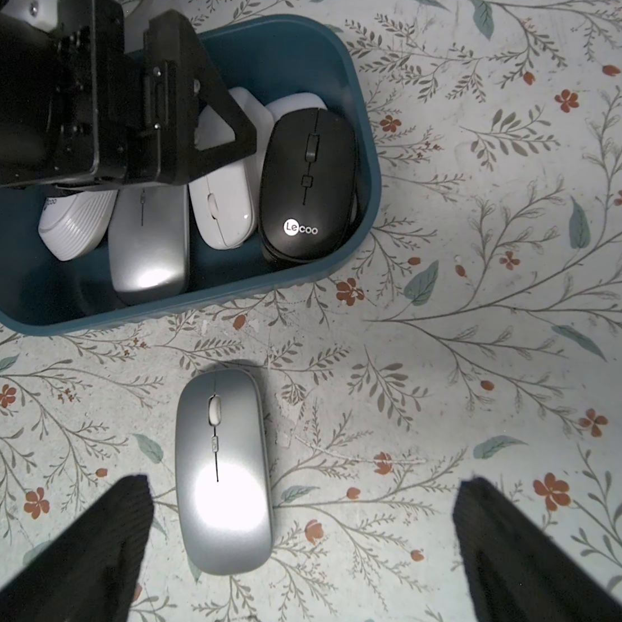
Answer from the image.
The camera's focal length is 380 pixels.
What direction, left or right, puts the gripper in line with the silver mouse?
Left.
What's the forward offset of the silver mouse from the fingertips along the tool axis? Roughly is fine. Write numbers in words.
Nine centimetres.
